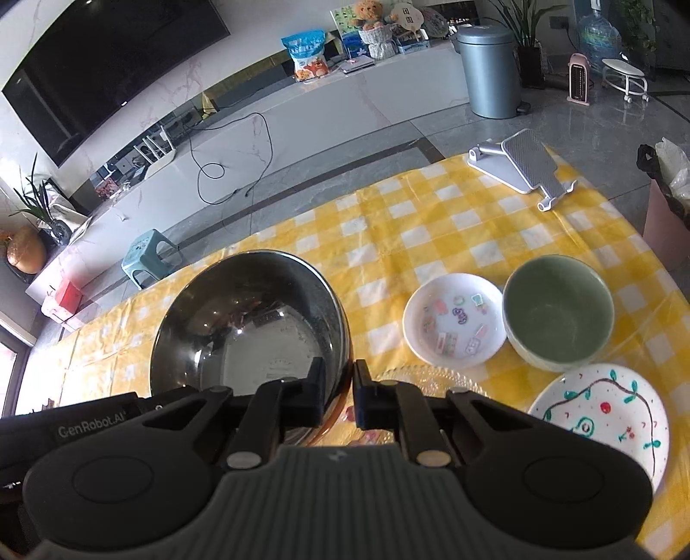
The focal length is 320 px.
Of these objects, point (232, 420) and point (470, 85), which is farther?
point (470, 85)

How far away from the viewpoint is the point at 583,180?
31.1 centimetres

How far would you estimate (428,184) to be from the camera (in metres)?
0.400

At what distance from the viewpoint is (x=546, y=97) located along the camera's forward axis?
43.06 inches

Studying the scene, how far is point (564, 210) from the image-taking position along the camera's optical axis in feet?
0.981

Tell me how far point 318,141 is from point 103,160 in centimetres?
122.0

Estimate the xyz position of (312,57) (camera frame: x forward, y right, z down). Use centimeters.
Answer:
(115.6, -11.8, -102.7)

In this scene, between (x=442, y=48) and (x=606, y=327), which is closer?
(x=606, y=327)

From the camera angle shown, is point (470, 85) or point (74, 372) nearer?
point (74, 372)

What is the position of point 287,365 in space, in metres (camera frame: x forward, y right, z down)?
(0.168, -0.028, 0.040)

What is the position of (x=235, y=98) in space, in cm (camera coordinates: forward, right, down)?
(131.5, -50.5, -93.7)

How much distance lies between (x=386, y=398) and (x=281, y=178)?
1382 millimetres

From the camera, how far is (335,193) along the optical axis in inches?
44.41

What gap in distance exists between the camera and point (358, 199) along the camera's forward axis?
0.429 metres

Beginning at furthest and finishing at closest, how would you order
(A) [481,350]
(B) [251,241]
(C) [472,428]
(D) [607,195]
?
(D) [607,195], (B) [251,241], (A) [481,350], (C) [472,428]

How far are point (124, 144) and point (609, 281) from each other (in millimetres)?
1918

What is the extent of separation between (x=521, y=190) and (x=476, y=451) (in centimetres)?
36.1

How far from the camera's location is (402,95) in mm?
1188

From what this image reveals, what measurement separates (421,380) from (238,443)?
0.701 feet

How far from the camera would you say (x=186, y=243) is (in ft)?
4.384

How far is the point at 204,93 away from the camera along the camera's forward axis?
125.6 cm

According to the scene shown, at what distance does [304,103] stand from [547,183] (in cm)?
114.2

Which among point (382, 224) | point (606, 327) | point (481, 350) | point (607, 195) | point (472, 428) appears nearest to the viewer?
point (472, 428)
